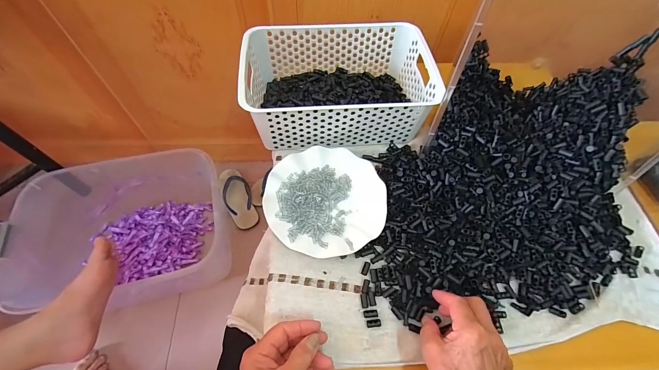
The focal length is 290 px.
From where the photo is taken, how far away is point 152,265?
2.780ft

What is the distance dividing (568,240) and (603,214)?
6.8cm

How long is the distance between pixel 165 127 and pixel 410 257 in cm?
82.8

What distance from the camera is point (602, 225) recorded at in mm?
429

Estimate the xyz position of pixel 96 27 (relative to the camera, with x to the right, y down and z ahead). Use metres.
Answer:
(-0.495, -0.335, 0.622)

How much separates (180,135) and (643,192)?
1107mm

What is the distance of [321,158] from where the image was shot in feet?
1.630

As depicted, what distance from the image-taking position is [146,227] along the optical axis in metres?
0.896

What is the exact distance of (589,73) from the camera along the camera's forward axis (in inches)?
17.93

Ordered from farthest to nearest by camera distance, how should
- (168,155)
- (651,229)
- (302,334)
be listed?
(168,155), (651,229), (302,334)

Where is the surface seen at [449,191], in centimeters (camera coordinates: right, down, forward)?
(18.2, 1.0, 44.4)

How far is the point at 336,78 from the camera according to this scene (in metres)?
0.555

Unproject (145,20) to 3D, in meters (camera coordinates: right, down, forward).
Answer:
(-0.420, -0.374, 0.667)

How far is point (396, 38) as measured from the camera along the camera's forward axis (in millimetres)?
544

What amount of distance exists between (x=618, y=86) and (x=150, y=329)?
1.112 m

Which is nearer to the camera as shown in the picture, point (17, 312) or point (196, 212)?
point (17, 312)

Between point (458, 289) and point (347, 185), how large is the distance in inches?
8.57

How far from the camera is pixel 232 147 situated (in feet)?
3.265

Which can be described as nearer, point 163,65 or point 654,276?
point 654,276

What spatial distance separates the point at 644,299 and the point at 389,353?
0.371m

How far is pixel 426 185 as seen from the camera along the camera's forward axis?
450mm

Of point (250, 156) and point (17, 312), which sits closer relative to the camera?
point (17, 312)

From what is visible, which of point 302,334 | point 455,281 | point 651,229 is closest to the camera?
point 302,334
